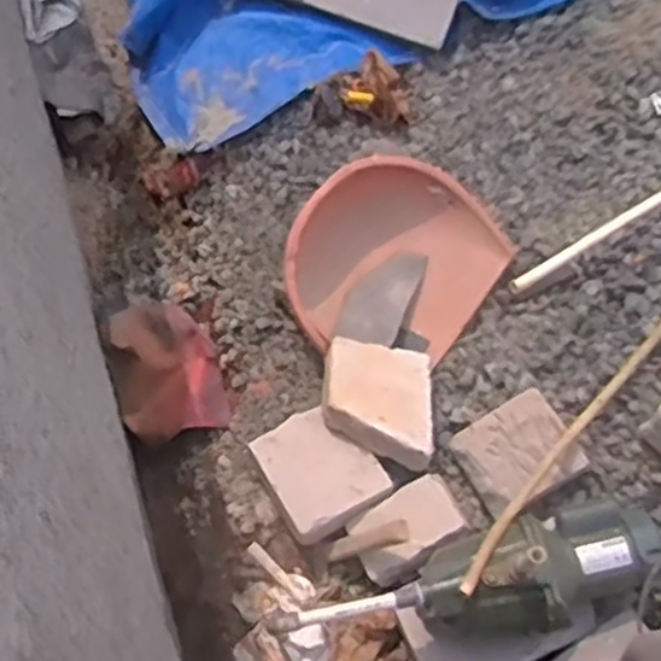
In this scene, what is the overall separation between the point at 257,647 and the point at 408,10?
1390 mm

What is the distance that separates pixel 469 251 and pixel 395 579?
64.5 cm

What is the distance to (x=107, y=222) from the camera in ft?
6.52

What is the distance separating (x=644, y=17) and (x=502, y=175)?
1.401 feet

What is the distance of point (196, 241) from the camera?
1.83m

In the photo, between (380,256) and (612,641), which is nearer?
(612,641)

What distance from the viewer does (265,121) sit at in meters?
1.86

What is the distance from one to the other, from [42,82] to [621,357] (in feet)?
4.75

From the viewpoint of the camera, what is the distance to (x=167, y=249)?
1.88m

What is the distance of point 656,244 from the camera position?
5.061 ft

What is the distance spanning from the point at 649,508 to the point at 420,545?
369mm

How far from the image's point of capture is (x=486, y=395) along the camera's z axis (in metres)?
1.54

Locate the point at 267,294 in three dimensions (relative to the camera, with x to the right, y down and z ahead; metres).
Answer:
(-0.131, -0.073, 1.737)

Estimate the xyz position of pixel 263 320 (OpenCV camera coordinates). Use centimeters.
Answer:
(-13.6, -2.0, 169.8)

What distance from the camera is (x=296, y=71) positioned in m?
1.92

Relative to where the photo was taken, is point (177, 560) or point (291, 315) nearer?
point (177, 560)

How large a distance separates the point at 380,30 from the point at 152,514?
1.18m

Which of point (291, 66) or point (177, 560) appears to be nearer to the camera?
point (177, 560)

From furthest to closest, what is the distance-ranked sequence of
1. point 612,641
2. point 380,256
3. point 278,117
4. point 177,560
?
point 278,117, point 380,256, point 177,560, point 612,641

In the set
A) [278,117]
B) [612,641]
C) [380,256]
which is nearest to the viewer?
[612,641]

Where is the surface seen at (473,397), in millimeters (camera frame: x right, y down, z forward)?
(263, 124, 1551)

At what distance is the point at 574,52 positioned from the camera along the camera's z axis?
71.41 inches

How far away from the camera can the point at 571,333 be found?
153.8cm
